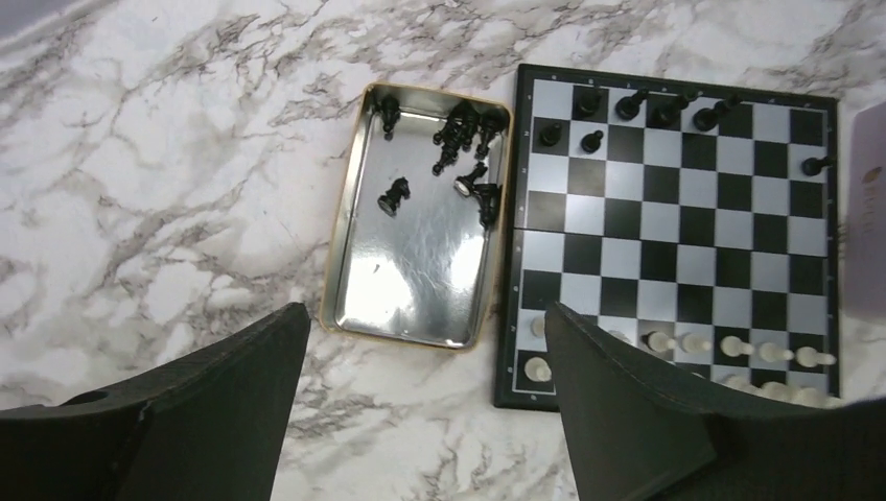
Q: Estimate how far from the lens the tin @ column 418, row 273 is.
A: From where the picture was taken, the tin @ column 418, row 273 is about 37.2 centimeters away.
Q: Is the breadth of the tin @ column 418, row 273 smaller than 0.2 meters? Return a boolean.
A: true
